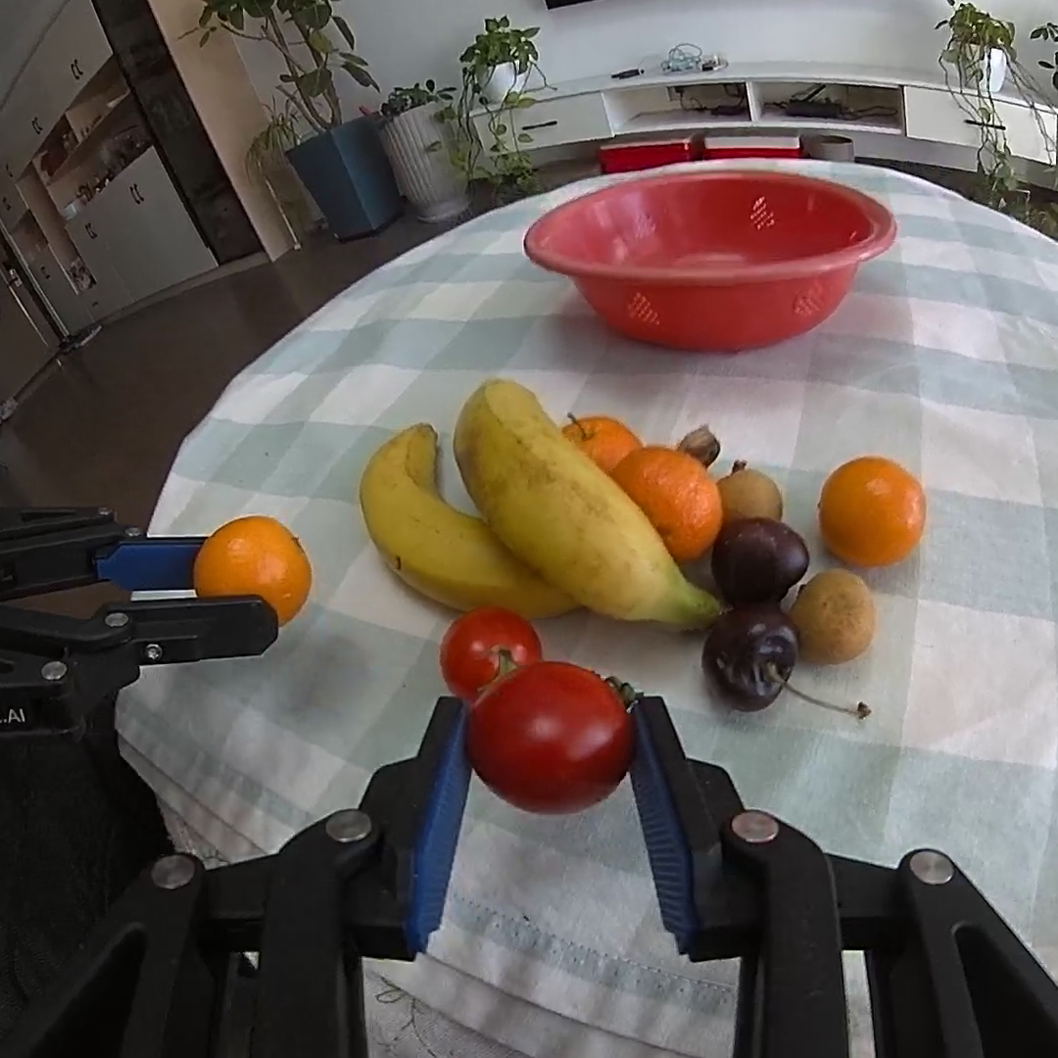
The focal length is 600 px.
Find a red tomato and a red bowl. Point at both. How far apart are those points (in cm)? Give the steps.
Red tomato: at (548, 738), depth ≈ 10.3 cm
Red bowl: at (733, 287), depth ≈ 21.7 cm
Difference across the image ≈ 16.1 cm
Depth difference = 21.7 - 10.3 = 11.4 cm
Distance = √(difference across the image² + depth difference²) = √(16.1² + 11.4²) = 19.7 cm
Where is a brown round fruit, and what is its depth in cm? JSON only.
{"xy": [837, 614], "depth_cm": 15.3}
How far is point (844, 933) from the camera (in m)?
0.061
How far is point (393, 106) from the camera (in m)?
1.767
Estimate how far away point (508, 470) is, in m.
0.165
